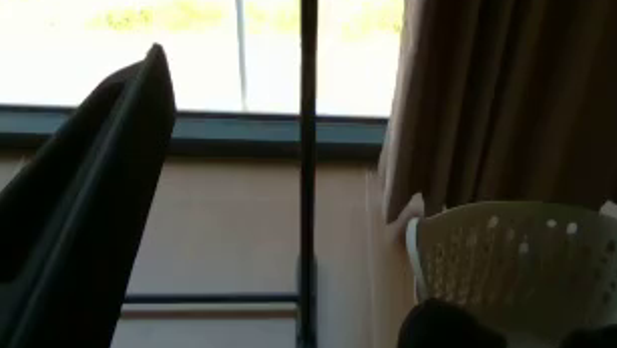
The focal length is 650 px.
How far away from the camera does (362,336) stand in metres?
1.18

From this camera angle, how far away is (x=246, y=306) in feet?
4.02

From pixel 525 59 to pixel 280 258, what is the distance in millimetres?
598

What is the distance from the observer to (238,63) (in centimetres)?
152.3

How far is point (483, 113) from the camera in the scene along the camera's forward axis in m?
1.21

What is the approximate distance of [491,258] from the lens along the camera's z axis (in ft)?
3.67

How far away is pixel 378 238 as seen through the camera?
4.397ft

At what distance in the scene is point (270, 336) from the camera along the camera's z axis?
117.9cm

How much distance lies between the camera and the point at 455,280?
1.15 metres

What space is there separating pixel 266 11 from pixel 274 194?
15.66 inches

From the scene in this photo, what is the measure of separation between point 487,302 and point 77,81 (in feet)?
3.55

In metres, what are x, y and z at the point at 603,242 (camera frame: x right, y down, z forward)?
(0.468, 0.109, 1.006)

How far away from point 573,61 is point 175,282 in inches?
33.42

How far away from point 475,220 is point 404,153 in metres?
0.25

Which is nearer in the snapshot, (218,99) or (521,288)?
(521,288)

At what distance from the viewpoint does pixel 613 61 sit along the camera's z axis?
1.21 meters

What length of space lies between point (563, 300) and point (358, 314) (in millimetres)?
362

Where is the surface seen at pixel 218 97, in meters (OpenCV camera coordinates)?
(-0.212, -0.185, 1.578)

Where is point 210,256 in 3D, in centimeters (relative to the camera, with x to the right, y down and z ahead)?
(-18.6, 15.7, 130.1)

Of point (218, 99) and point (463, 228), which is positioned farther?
point (218, 99)
